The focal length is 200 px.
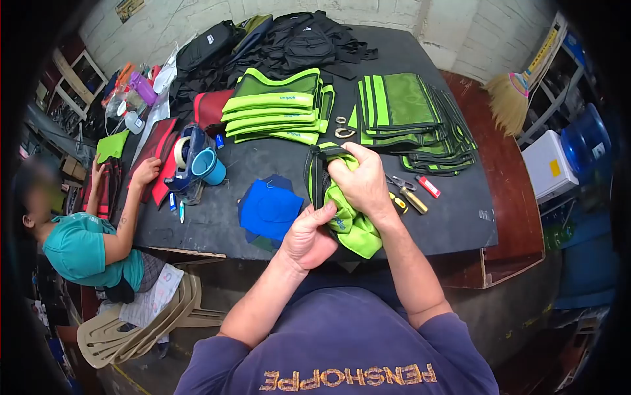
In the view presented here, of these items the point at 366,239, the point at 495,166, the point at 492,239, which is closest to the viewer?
the point at 366,239

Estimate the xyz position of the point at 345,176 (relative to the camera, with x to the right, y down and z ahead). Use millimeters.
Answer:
(37, -41, 273)

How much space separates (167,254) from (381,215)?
82.8cm

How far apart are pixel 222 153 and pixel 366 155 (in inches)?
18.28

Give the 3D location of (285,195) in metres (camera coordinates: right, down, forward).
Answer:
(-0.082, -0.027, 0.484)

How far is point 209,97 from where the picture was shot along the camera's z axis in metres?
0.598

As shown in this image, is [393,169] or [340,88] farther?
[340,88]

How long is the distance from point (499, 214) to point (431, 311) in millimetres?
1272

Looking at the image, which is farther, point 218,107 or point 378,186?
point 218,107

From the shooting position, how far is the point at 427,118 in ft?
1.470

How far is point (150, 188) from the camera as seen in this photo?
20.53 inches

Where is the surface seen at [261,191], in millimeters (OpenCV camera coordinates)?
(-145, -39, 496)

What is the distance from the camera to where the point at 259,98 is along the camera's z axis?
461 millimetres

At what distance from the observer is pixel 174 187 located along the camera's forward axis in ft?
1.348

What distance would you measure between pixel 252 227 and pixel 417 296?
1.297 feet

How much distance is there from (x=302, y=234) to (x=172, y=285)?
701 millimetres

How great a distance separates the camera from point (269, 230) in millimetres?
460

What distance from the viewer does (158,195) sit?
512 millimetres

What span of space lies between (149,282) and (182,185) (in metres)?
0.504

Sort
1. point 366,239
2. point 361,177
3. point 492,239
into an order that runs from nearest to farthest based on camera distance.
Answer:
1. point 361,177
2. point 366,239
3. point 492,239

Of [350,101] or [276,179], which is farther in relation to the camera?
[350,101]

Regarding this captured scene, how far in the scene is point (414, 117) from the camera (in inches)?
18.24

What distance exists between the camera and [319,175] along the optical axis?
0.278 meters
